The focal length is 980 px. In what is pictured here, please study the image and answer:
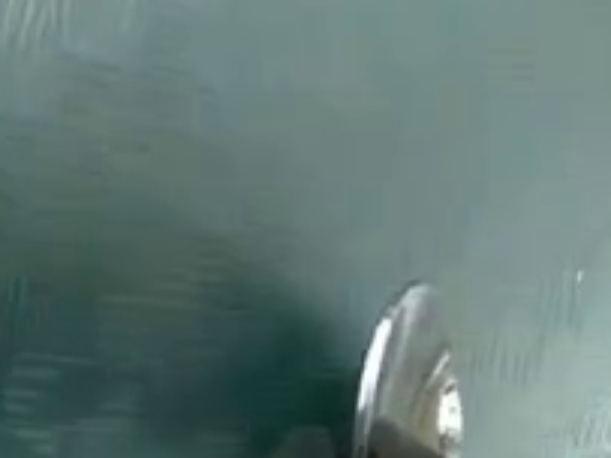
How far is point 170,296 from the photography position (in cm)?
11.7

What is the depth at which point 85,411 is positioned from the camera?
0.371 ft

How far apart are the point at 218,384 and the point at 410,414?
0.024m

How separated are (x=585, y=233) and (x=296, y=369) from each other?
5.1 cm

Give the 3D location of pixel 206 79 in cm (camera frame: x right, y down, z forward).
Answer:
(-1.2, -1.8, 11.7)

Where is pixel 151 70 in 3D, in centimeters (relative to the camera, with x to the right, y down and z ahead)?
(-1.8, -1.8, 11.4)

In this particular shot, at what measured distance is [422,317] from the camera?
13.0 centimetres

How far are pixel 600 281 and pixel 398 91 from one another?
0.046 meters

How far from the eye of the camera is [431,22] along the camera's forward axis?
0.433 feet

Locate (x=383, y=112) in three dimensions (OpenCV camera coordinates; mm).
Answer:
(10, -15, 130)

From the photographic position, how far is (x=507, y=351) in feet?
0.466

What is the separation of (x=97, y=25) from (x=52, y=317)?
0.110 ft

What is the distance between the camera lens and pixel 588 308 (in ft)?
0.489

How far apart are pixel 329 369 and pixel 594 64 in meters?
0.060

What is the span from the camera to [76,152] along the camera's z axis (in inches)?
4.35

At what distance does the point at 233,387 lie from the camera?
12.2cm

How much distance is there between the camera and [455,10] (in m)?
0.134
